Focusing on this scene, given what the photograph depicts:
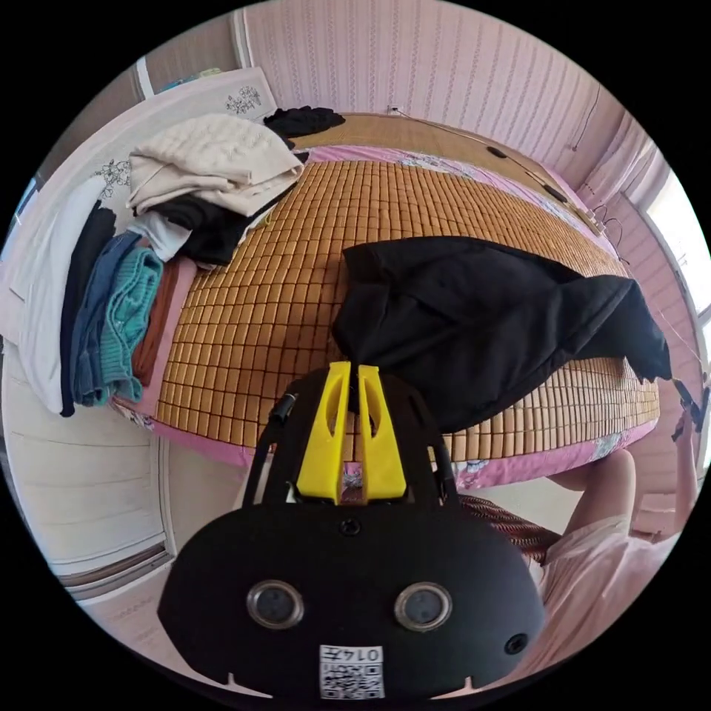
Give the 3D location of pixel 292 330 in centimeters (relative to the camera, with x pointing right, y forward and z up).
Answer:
(-12.2, 36.2, 5.8)

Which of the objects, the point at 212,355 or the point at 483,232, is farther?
the point at 483,232

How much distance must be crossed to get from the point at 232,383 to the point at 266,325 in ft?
0.41

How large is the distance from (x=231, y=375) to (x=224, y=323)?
0.377 feet

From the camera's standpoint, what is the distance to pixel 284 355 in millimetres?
349

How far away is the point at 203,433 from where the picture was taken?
31.2cm

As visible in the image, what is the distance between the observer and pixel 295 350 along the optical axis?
0.35 m

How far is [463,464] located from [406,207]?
2.049 ft

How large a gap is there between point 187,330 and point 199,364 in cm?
9.8

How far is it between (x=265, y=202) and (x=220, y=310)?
0.787 feet

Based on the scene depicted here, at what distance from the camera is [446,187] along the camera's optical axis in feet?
1.74

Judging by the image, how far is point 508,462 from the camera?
30.4 centimetres

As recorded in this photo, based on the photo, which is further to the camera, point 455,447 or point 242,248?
point 242,248

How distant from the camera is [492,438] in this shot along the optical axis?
312 mm

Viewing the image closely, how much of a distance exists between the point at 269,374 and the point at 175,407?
0.761 ft

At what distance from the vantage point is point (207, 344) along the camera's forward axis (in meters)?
0.36

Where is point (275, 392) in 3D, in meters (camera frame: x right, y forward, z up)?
(-0.143, 0.332, -0.049)

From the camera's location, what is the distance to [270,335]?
14.23 inches

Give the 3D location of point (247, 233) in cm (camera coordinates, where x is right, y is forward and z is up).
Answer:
(-29.5, 43.9, 33.9)

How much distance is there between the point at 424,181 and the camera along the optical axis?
1.749ft
